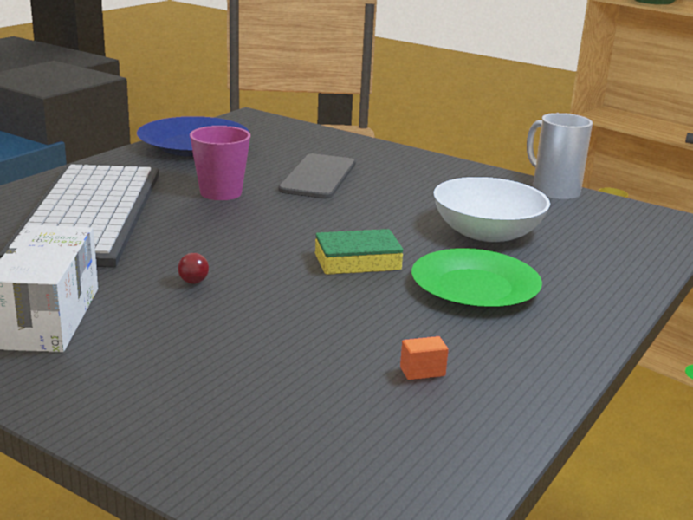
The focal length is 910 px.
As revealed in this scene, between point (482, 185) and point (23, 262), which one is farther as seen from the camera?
point (482, 185)

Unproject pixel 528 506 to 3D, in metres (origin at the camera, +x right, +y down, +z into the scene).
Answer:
(0.144, 0.194, 0.721)

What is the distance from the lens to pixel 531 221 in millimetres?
1107

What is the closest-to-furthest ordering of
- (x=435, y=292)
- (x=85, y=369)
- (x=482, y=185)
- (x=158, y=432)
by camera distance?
1. (x=158, y=432)
2. (x=85, y=369)
3. (x=435, y=292)
4. (x=482, y=185)

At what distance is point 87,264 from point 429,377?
0.37 m

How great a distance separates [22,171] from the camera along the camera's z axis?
8.773 ft

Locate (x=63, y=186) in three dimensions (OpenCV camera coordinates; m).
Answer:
(-0.372, -0.096, 1.203)

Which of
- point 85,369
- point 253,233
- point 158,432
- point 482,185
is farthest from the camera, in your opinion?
point 482,185

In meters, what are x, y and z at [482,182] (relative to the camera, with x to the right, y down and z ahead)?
(0.181, -0.103, 1.219)

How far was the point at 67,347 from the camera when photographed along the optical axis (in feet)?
2.85

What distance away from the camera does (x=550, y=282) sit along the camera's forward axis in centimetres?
104.7

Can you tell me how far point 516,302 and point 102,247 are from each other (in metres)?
0.47

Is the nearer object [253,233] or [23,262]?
[23,262]

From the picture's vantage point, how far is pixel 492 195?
1219 mm

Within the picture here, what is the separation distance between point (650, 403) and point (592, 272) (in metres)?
1.33

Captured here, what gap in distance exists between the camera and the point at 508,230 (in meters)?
1.10

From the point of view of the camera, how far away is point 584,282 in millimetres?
1054

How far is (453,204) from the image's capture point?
3.944 feet

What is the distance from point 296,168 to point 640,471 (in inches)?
46.01

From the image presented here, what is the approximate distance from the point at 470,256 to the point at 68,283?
0.46 metres

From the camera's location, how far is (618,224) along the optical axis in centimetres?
121.8

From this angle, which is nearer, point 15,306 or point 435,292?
point 15,306

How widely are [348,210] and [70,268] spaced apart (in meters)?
0.44
